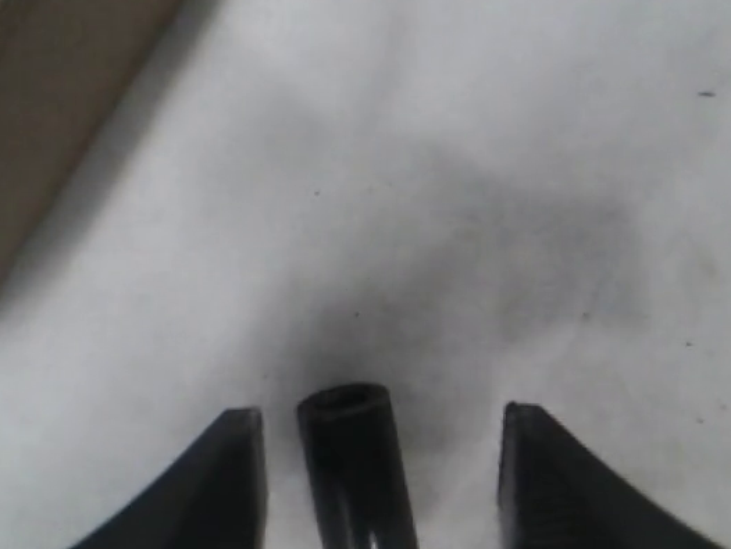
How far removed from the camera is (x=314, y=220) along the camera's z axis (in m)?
0.128

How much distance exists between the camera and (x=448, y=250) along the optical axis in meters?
0.131

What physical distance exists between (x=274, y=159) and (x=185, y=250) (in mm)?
23

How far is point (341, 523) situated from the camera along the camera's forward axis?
121 mm

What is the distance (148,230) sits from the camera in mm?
125

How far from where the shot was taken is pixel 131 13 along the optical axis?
0.104m

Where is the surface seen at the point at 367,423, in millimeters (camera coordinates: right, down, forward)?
(0, 26, 120)

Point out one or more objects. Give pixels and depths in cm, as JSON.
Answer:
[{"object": "sleeve", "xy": [357, 492], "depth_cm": 12.0}]

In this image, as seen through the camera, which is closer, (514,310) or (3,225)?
(3,225)

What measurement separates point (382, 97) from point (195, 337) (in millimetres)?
56

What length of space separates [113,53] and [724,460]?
0.138 m

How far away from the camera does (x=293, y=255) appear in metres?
0.128

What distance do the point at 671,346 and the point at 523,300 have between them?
32 millimetres

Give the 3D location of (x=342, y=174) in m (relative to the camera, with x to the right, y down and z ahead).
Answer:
(-0.004, -0.019, 0.127)

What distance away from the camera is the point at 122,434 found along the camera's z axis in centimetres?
13.0

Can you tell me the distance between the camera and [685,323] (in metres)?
0.137
